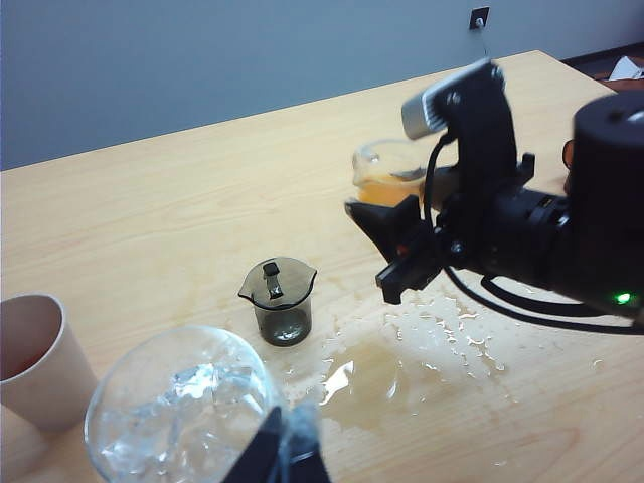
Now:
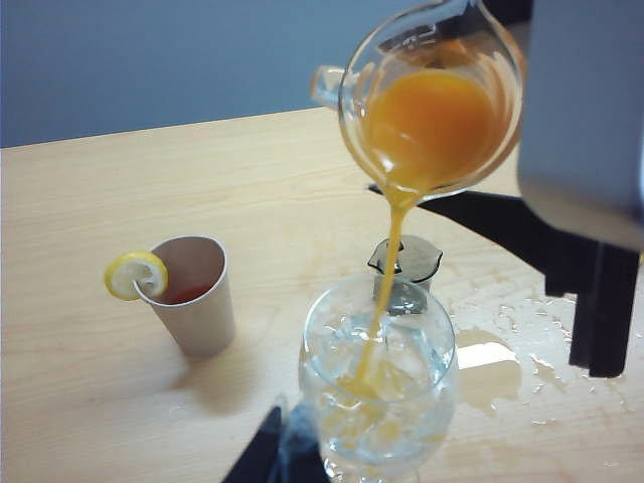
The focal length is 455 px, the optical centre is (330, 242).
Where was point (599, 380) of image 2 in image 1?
[484, 376]
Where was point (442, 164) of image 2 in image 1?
moved
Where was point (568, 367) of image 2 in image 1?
[453, 368]
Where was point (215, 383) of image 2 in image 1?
[77, 459]
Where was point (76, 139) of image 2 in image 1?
out of view
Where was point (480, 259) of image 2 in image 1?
[363, 269]
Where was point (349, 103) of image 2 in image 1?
moved
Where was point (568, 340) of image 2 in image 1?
[451, 340]
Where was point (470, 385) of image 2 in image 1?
[359, 406]
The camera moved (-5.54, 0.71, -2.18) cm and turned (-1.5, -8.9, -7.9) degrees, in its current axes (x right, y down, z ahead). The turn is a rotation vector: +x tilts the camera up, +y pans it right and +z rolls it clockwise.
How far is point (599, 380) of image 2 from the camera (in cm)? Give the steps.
In image 1: (484, 376)
Lens distortion: small
With the camera's turn undone = (484, 376) rotated by (1.5, 8.9, 7.9) degrees = (545, 397)
Shift in x = 545 - 599 = -54 px
Pixels from centre = 545 - 330 = 215 px
Depth = (focal length * move right - pixels from centre * move ahead) / shift = (455 * (-5.54) - 215 * (-2.18)) / (-54) = (-2520.7 - (-468.7)) / (-54) = -2052 / (-54) = 38.0 cm
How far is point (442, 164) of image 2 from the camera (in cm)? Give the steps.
In image 1: it moved, so can't triangulate
Depth by eye ~ 15.9 cm
